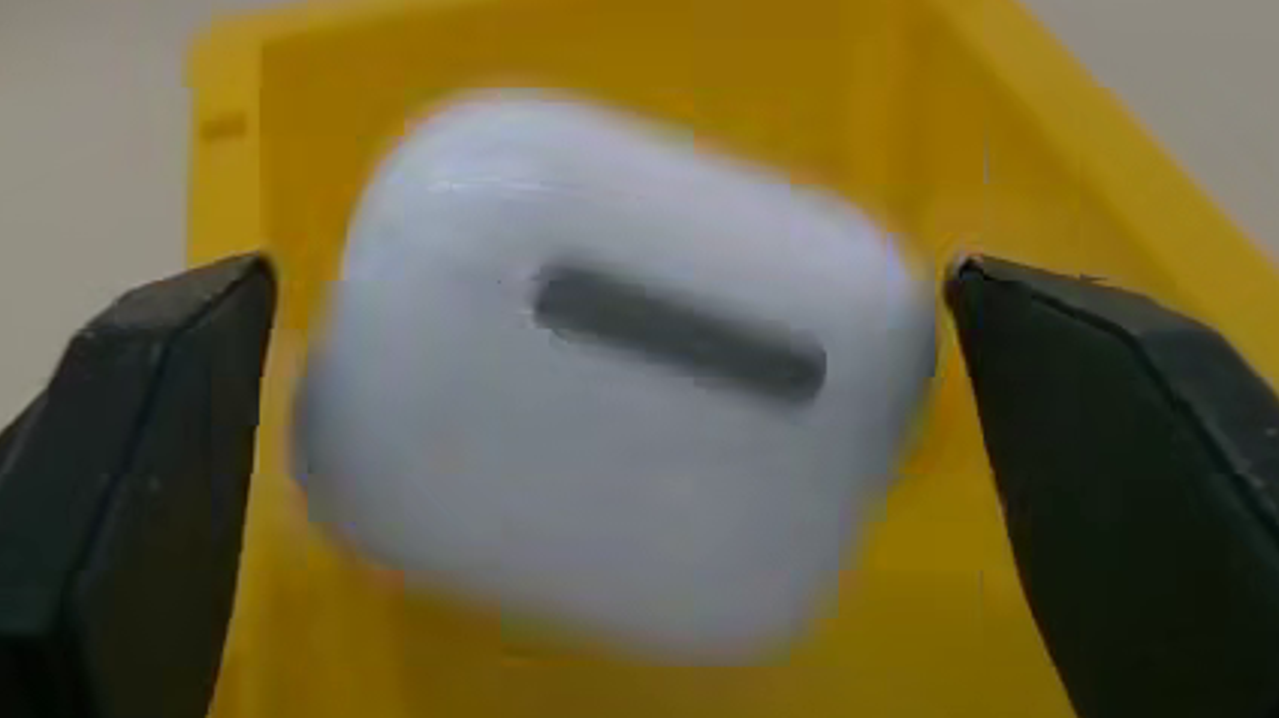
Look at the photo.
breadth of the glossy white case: 0.049 m
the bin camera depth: 0.141 m
